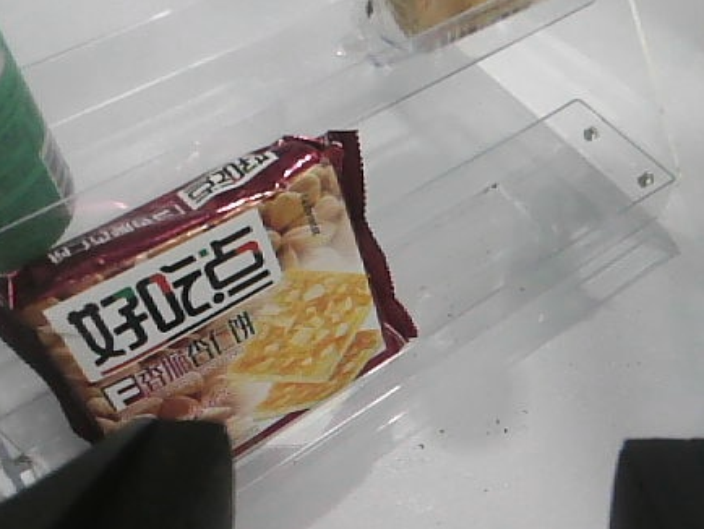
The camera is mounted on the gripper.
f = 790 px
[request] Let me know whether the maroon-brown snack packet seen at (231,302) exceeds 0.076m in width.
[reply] Yes.
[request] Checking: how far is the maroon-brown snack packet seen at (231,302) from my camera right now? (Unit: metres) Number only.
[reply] 0.303
